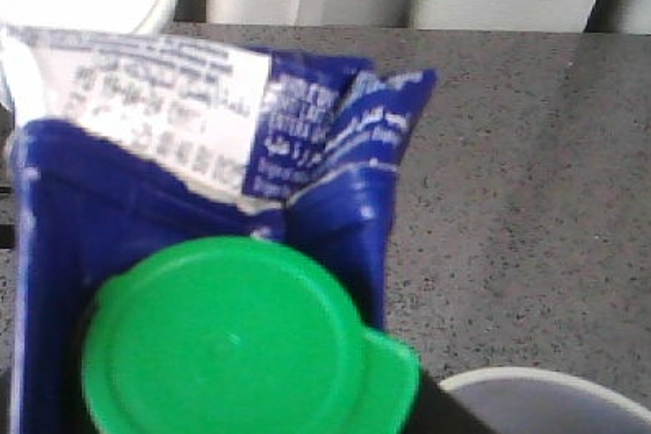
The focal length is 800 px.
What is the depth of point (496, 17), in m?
0.52
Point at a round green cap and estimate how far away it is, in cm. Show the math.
Pixel: (241, 387)
Edge pixels: (82, 376), (417, 376)
Span in the image = 417 - 82 = 335 px
Real span ≈ 3.3 cm
Distance = focal length · real span / span in the image = 800 · 3.3 / 335 = 7.9 cm
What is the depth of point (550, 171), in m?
0.41
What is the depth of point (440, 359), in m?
0.32
